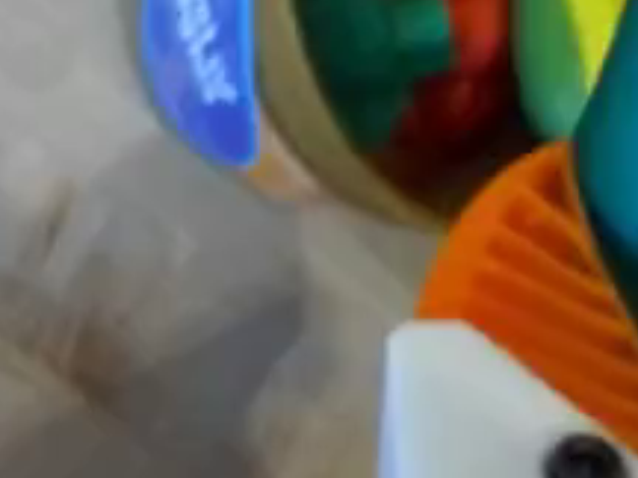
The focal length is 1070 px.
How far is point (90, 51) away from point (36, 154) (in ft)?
0.116

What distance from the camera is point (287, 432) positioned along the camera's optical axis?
0.353 m

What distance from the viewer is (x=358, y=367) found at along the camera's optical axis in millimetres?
371

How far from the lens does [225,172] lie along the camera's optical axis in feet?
1.128

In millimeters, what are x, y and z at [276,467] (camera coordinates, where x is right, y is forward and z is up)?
(-14, 350, -75)

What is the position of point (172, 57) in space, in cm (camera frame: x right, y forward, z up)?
(-4.0, 29.4, 4.9)

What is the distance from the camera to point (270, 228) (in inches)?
13.88

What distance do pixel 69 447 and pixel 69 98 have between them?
10.1 cm

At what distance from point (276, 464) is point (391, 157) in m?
0.113

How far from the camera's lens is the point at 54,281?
312 mm

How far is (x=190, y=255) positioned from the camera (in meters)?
0.336

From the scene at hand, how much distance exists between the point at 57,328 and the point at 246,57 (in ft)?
0.343

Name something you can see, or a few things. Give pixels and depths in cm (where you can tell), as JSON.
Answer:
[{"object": "round wooden bucket", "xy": [305, 30]}, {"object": "blue oval label", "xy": [208, 16], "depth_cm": 26.8}]

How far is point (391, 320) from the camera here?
1.242ft

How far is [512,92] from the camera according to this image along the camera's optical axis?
1.045 feet
